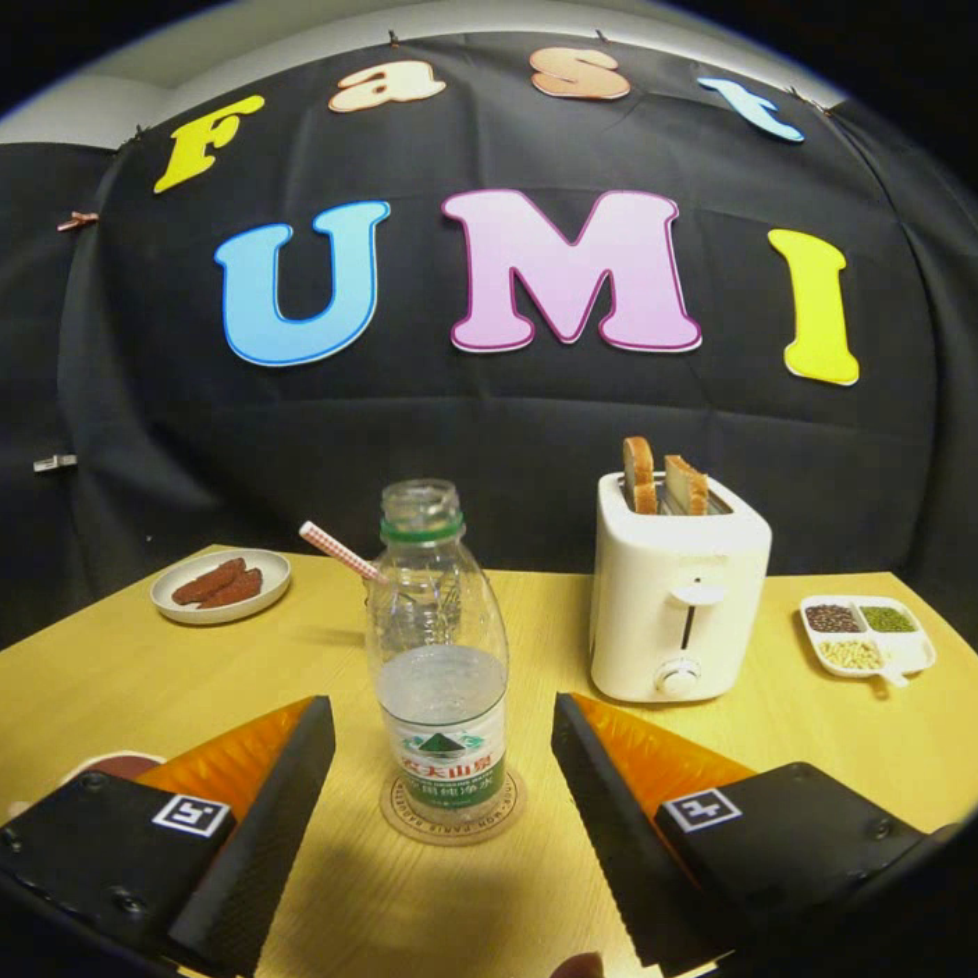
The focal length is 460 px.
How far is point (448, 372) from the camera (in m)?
0.591
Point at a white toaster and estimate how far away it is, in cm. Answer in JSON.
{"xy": [678, 561], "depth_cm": 25.1}
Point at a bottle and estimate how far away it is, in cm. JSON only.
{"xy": [437, 637], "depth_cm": 14.8}
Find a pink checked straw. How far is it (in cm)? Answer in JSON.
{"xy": [313, 533], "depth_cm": 33.8}
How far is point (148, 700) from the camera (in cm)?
33.6
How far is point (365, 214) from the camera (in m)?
0.536
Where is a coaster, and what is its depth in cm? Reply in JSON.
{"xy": [480, 829], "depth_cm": 18.3}
